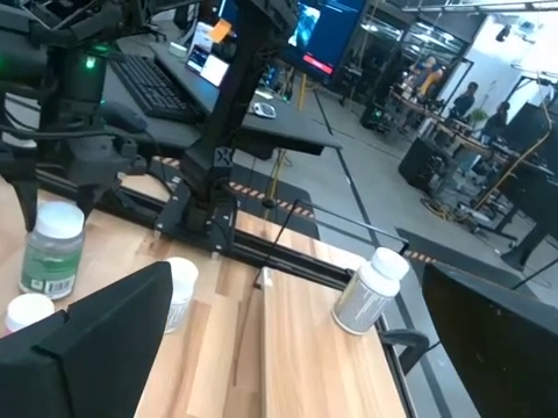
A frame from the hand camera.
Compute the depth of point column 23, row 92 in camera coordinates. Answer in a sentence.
The z-distance from the camera to point column 23, row 92 is 13 in.

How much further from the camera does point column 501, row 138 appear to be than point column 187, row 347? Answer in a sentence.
The additional distance from the camera to point column 501, row 138, beyond point column 187, row 347, is 148 in.

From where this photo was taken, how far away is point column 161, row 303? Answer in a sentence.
In this image, the depth of point column 161, row 303 is roughly 4 in.

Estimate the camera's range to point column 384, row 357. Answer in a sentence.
Point column 384, row 357 lies at roughly 22 in from the camera.

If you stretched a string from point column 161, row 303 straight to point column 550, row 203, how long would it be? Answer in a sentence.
The distance separating point column 161, row 303 and point column 550, row 203 is roughly 182 in.

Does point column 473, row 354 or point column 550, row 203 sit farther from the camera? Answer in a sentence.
Of point column 473, row 354 and point column 550, row 203, the more distant from the viewpoint is point column 550, row 203.

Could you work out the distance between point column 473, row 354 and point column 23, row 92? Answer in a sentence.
The segment joining point column 473, row 354 and point column 23, row 92 has a length of 16 in.

